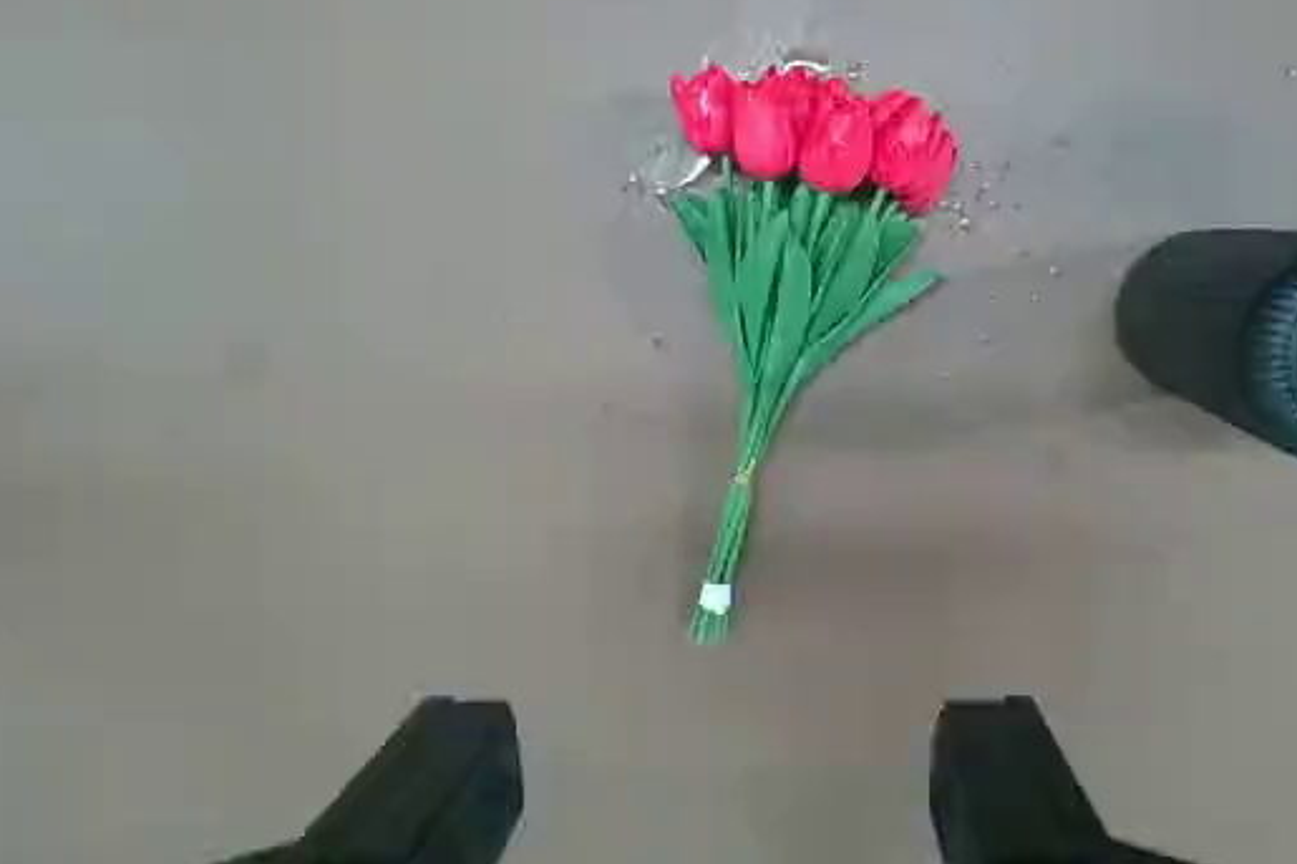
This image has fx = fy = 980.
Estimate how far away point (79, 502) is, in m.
0.61
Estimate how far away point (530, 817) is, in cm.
63.9
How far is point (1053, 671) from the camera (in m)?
0.60
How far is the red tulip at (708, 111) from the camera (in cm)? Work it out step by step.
True span ~ 4.2 cm
Edge pixels: (698, 74), (720, 152)
Apparent span = sqrt((720 - 698)**2 + (152 - 74)**2) = 81 px
Distance from the camera = focal length * true span / apparent span = 980 * 4.2 / 81 = 50.8 cm
